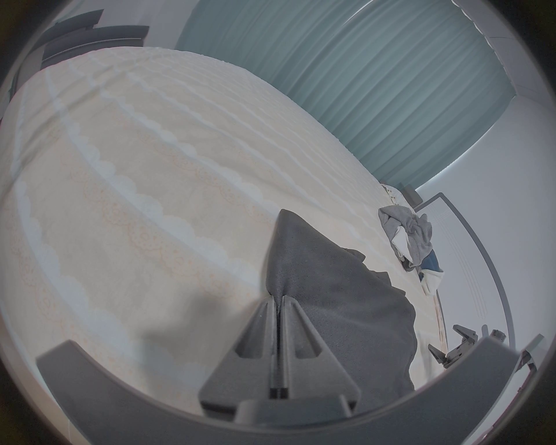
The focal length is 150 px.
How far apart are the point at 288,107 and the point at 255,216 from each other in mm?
726

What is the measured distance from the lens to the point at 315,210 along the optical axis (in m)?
0.211

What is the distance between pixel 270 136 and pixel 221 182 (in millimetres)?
188

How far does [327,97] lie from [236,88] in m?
1.191

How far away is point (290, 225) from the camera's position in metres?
0.140

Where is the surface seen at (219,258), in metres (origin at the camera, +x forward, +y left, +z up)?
(0.101, 0.041, -0.025)

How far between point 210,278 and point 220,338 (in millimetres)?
38

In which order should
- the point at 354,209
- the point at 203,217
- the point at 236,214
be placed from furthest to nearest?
the point at 354,209 → the point at 236,214 → the point at 203,217

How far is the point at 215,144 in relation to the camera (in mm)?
162

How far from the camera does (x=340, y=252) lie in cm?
15.3

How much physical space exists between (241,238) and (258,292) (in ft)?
0.144

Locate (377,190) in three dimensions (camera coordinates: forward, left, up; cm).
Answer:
(81.7, -62.3, 19.9)

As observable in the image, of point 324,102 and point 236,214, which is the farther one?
point 324,102

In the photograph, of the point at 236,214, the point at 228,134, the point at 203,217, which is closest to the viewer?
the point at 203,217

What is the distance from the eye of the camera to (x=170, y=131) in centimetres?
13.2

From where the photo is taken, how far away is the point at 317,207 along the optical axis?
8.69 inches

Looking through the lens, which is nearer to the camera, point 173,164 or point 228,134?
point 173,164

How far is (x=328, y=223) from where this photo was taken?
21.3 cm

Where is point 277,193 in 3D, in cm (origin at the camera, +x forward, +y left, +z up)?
(17.8, 0.0, 3.4)

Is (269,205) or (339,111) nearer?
(269,205)

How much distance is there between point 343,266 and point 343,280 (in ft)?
0.048

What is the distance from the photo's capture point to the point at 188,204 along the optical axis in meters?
0.107

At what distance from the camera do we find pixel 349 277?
0.146 meters
